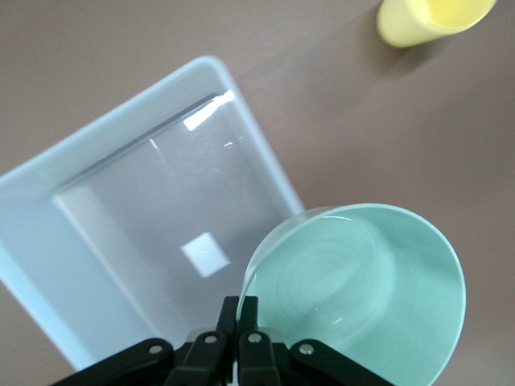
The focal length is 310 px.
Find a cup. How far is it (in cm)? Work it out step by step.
Location: (408, 23)
Edges: (377, 23), (475, 23)
Span in the image = 475 - 377 = 98 px
Actual span ≈ 9.1 cm
Depth = focal length · actual span / span in the image = 310 · 9.1 / 98 = 28.8 cm
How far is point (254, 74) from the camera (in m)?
0.322
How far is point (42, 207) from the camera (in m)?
0.329
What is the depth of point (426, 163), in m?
0.348
